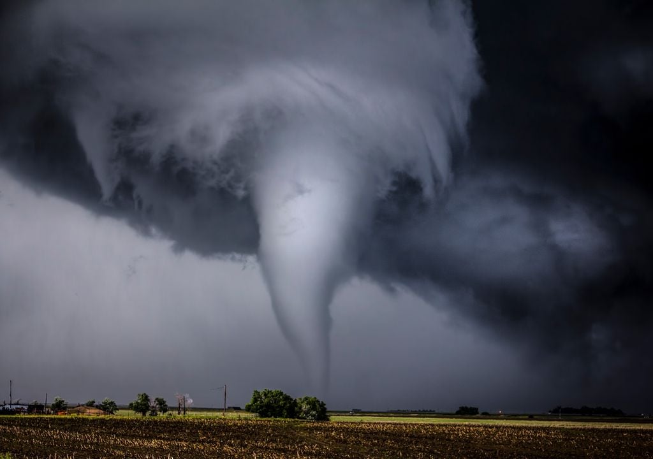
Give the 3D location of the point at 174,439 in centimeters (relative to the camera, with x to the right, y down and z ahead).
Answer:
(-2248, 3105, 7962)

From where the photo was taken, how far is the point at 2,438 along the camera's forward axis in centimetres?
7350

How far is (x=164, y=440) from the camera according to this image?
7638 centimetres

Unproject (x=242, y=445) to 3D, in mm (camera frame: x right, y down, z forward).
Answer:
(-11333, 29174, 72812)

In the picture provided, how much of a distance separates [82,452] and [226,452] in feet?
50.5

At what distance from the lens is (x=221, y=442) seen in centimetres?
7612

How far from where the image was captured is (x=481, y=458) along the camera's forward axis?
211 feet

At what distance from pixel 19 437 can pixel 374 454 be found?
50.7 m

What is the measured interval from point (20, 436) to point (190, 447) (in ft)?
97.3

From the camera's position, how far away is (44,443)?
227ft

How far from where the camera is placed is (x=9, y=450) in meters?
59.5

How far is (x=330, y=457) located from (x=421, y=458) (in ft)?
34.2

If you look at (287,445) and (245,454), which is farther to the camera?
(287,445)

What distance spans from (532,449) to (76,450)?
59858 mm

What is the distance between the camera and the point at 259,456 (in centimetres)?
5891

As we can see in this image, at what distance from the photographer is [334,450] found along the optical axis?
68250 mm

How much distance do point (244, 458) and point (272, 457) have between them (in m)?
3.12

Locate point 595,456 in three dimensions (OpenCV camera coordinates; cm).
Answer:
(3477, 2932, 6969)

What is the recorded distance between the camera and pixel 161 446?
222 ft

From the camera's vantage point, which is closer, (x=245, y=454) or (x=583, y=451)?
(x=245, y=454)
